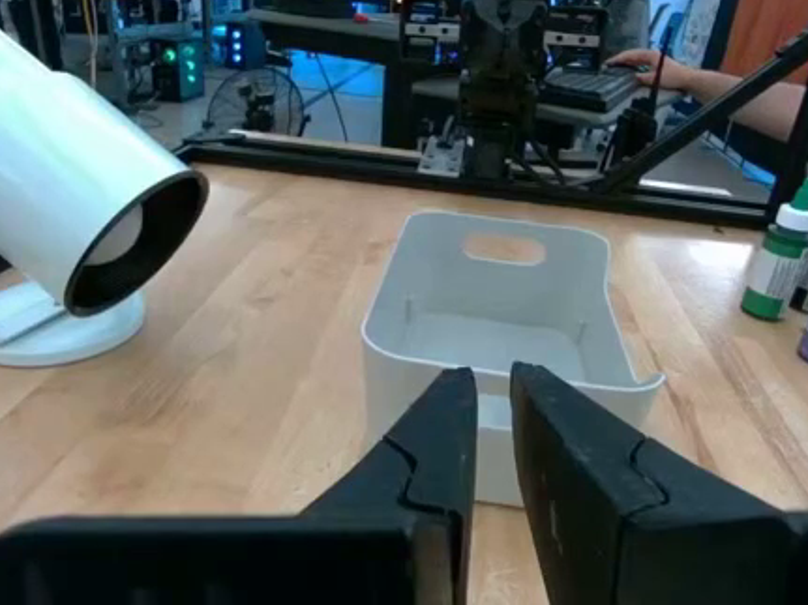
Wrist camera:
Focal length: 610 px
[request] Is the white cylinder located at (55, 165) outside the sphere of radius 20 cm centered on the gripper fingertips? Yes or no?
[reply] Yes.
[request] Tell me: right or left, which direction moves the gripper away from the stand located at (21, 332)?
[reply] Right.
[request] Toward the white cylinder, does the stand located at (21, 332) need to move up or down in the image?
[reply] Up.
[request] If the gripper were moved 57 cm forward, would its fingertips pass beyond the stand located at (21, 332)? Yes or no?
[reply] Yes.
